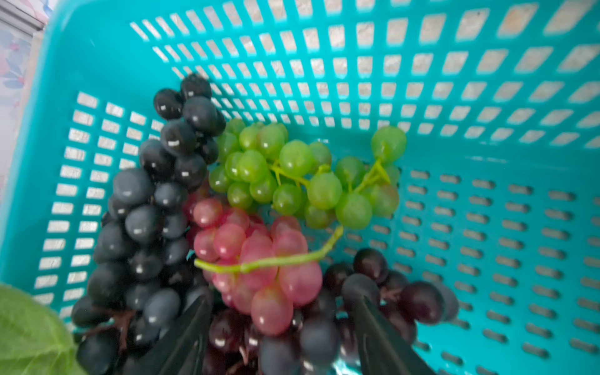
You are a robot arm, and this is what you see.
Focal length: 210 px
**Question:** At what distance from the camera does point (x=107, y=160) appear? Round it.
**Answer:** Around 15 centimetres.

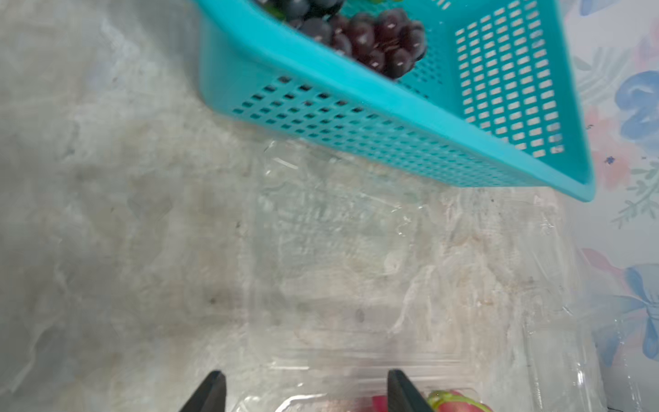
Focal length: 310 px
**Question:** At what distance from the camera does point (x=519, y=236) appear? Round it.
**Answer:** Around 42 centimetres.

